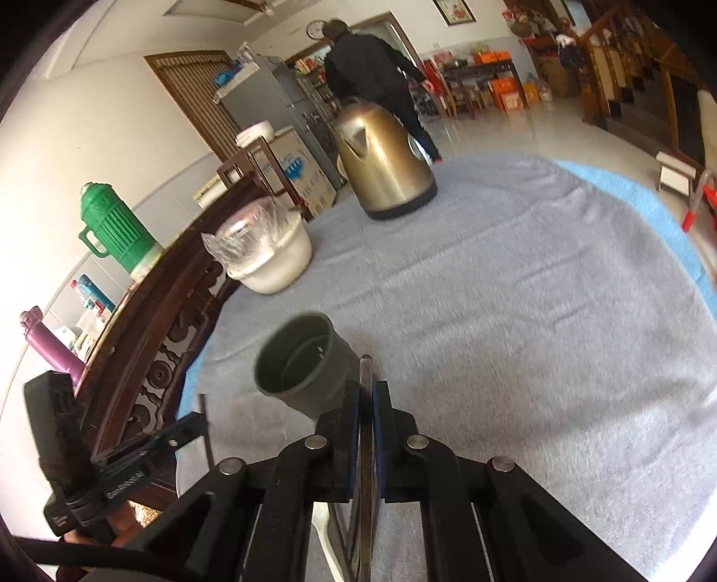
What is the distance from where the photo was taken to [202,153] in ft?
5.719

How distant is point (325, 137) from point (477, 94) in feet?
7.767

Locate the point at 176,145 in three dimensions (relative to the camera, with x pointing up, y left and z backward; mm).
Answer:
(1356, 1475, -1489)

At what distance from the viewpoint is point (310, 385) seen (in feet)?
0.623

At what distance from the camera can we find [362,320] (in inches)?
13.67

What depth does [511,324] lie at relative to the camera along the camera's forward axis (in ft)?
0.798

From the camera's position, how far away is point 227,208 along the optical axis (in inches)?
27.20

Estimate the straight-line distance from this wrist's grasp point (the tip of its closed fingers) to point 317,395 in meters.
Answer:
0.081

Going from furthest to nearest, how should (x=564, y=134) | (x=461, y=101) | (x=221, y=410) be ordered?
(x=461, y=101) → (x=564, y=134) → (x=221, y=410)

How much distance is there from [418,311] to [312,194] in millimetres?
2052

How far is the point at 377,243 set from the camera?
0.453 metres

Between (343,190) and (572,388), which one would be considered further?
(343,190)

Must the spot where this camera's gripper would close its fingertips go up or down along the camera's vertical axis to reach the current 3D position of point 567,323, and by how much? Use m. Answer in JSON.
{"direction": "up", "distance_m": 0.030}

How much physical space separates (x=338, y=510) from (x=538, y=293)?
0.953 ft

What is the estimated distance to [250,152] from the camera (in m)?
1.296

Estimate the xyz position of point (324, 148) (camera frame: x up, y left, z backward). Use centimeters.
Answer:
(172.6, 39.6, -244.4)

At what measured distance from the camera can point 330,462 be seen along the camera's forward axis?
78mm

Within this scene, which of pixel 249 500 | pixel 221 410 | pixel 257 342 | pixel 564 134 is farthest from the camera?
pixel 564 134

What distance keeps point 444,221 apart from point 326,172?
245.1cm

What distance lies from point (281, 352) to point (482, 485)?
20.9cm

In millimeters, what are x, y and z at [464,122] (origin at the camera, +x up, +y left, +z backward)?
(2504, -1310, -2742)

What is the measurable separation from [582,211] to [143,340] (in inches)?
30.65

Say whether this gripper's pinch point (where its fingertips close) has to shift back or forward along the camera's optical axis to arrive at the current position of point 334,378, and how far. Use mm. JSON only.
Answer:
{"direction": "forward", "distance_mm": 74}

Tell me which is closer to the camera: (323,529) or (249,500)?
(249,500)

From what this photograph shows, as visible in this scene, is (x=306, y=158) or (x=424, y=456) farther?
(x=306, y=158)

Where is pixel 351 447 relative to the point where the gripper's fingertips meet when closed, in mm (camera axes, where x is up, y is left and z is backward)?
(-7, 5, 44)

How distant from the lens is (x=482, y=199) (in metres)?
0.398
